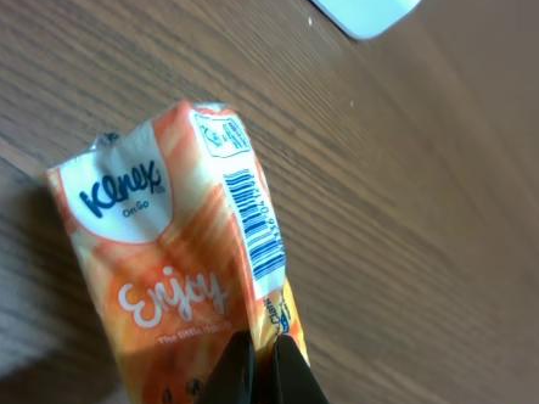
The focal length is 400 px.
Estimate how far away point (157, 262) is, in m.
0.094
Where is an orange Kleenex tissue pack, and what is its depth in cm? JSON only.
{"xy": [174, 267], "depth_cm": 9.3}
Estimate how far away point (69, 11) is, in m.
0.160
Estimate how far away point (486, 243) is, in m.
0.415
